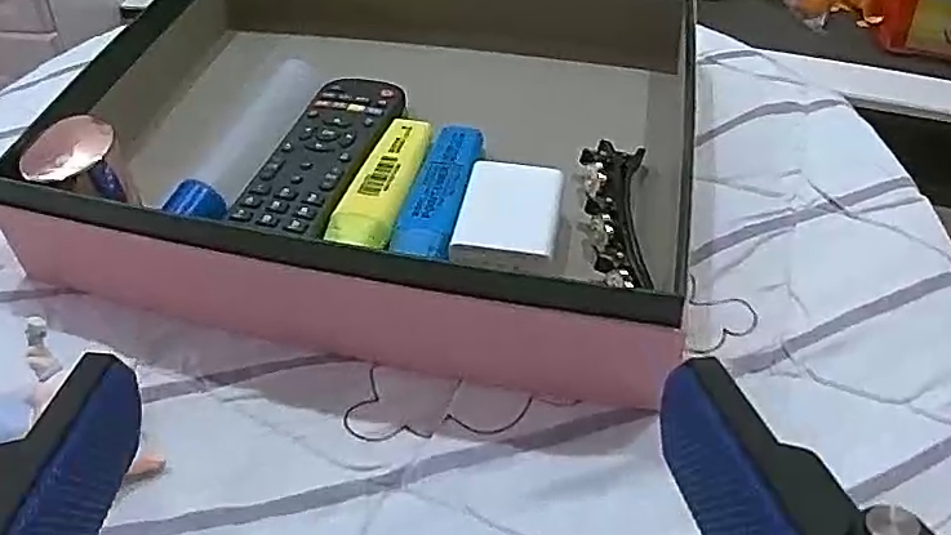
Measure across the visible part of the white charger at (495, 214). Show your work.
True size ≈ 4.0 cm
Edge pixels: (460, 210), (560, 223)
Size in the image = √((560 − 460)² + (223 − 210)²) = 101 px
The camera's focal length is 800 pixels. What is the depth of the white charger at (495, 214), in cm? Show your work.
Distance = focal length × true size ÷ size in the image = 800 × 4.0 ÷ 101 = 31.7 cm
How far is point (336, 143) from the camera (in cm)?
36.7
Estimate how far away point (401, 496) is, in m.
0.248
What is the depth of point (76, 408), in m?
0.095
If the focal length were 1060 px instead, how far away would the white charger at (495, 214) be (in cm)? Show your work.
Distance = focal length × true size ÷ size in the image = 1060 × 4.0 ÷ 101 = 42.0 cm
